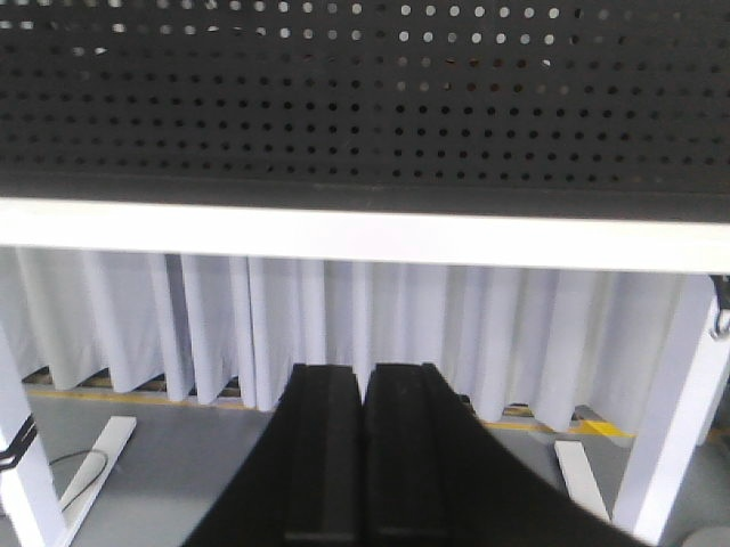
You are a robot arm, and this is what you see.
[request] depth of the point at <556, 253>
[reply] Estimated at 17 inches.
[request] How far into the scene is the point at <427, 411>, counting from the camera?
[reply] About 4 inches.
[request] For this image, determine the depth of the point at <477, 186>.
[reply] I'd estimate 17 inches.
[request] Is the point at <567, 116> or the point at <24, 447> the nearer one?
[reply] The point at <567, 116>, I think.
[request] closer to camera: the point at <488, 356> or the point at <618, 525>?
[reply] The point at <618, 525>.
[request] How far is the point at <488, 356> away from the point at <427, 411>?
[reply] Approximately 50 inches.
